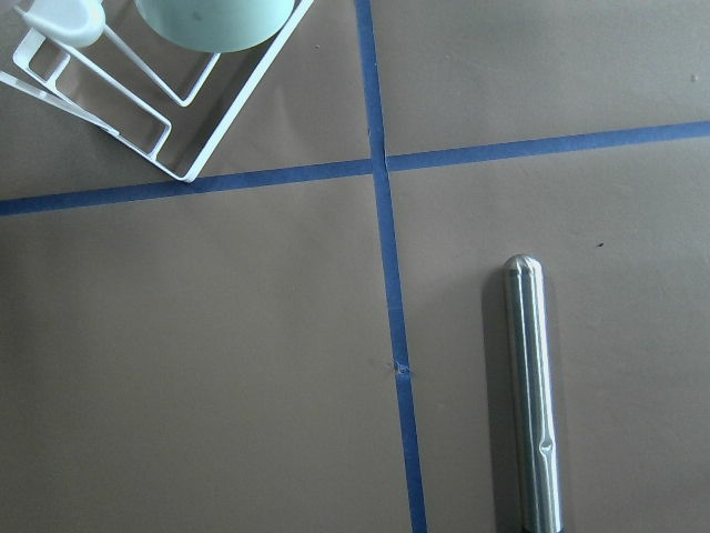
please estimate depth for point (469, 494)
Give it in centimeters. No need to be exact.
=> 34 cm
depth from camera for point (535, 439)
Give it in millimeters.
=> 322 mm
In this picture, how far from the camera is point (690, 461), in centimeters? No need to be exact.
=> 34 cm
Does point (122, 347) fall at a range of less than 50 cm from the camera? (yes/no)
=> Yes
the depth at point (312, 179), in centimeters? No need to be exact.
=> 33 cm
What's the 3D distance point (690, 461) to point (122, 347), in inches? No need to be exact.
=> 15 in
